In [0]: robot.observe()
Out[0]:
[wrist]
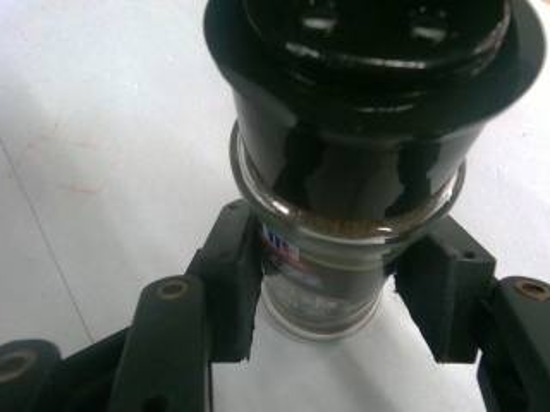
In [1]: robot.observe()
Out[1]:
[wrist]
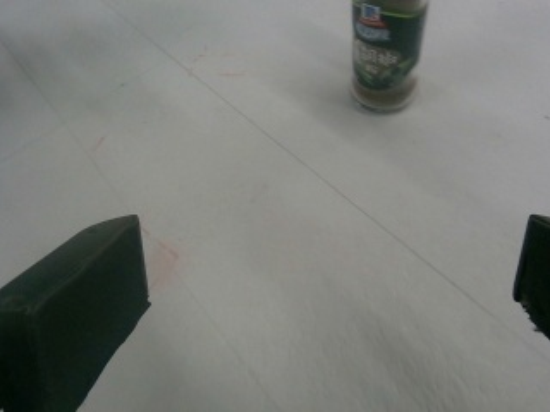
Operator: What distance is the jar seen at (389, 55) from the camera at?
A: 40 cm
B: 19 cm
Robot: B
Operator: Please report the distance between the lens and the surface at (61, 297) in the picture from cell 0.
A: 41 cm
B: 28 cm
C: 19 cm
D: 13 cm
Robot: D
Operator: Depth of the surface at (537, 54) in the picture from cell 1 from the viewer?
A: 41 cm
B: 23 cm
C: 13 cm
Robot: B
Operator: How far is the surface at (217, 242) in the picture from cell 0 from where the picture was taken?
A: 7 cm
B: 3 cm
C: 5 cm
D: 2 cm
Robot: A
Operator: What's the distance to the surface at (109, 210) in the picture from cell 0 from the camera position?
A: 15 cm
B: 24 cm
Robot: A
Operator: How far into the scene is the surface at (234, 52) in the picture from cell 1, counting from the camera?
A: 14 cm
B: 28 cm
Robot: B
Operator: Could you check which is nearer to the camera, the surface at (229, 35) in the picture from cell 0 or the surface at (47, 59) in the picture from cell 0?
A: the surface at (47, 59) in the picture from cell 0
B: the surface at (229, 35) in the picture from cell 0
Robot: B
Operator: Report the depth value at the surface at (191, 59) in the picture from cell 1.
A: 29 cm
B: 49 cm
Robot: A
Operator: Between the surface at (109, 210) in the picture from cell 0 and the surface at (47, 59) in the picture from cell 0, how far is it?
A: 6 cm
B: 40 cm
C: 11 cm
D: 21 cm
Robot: C
